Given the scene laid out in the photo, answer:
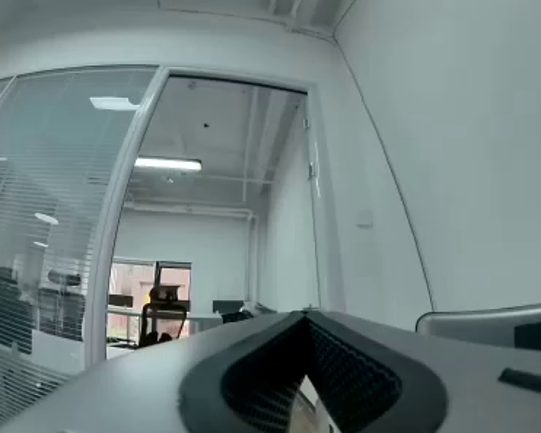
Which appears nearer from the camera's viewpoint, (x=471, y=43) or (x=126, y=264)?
(x=471, y=43)

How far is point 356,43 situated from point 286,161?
2239 millimetres

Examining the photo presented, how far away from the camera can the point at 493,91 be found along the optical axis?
0.41 metres

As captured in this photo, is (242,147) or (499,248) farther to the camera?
(242,147)

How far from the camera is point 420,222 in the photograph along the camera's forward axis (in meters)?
0.74

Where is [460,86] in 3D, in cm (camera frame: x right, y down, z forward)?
(65.7, -46.5, 53.4)

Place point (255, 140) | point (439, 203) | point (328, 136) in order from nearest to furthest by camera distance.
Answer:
point (439, 203) → point (328, 136) → point (255, 140)

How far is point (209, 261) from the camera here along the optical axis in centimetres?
471.2

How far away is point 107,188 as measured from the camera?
2.876ft

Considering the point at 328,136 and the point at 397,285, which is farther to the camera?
the point at 328,136

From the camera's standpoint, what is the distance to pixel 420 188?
0.74m

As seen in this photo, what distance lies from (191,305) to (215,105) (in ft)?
12.35

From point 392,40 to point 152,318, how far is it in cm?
283.5

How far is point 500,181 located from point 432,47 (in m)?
0.65

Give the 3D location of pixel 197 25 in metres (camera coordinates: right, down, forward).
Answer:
(-0.627, -1.486, 1.389)

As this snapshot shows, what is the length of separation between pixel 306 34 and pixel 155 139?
3380 mm

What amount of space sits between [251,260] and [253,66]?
4.04 metres

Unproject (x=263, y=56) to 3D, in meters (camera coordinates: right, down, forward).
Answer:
(-0.082, -1.129, 1.351)

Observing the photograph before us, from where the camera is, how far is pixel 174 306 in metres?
1.94

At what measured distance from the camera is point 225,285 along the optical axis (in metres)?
4.59

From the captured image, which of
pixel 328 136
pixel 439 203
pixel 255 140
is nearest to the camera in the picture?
pixel 439 203

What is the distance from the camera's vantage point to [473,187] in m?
0.52

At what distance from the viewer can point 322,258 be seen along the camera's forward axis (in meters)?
0.94
